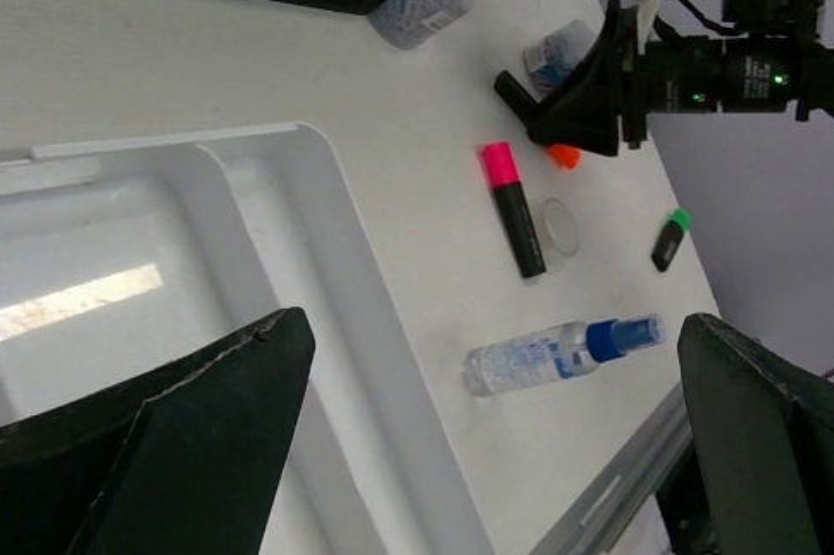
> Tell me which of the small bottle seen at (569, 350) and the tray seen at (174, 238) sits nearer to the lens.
The nearer to the camera, of the small bottle seen at (569, 350) and the tray seen at (174, 238), is the tray.
